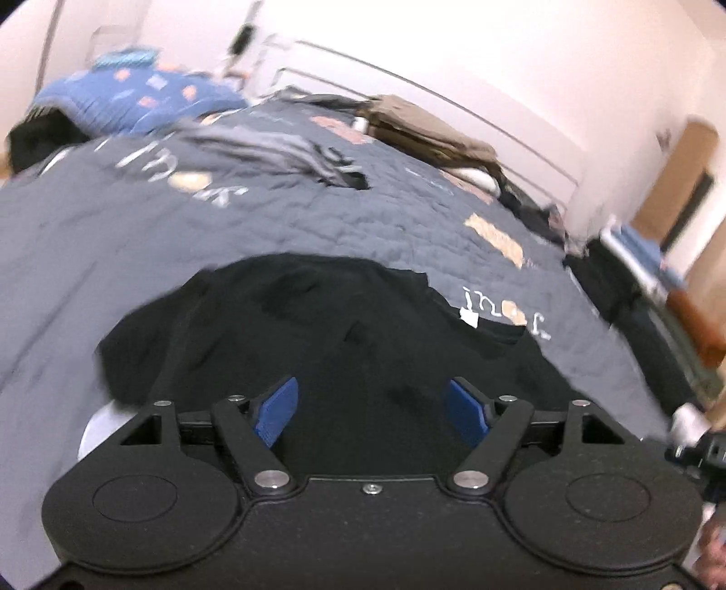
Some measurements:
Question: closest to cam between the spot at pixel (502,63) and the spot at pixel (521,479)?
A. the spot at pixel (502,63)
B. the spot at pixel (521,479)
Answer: B.

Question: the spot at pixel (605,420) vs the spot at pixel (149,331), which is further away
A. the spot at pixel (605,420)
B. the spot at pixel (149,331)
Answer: B.

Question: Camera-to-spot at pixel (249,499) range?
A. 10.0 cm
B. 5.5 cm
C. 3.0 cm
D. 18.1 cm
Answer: B.

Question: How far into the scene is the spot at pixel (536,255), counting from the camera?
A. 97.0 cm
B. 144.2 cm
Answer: A.

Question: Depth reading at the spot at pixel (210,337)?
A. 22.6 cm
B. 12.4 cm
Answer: A.

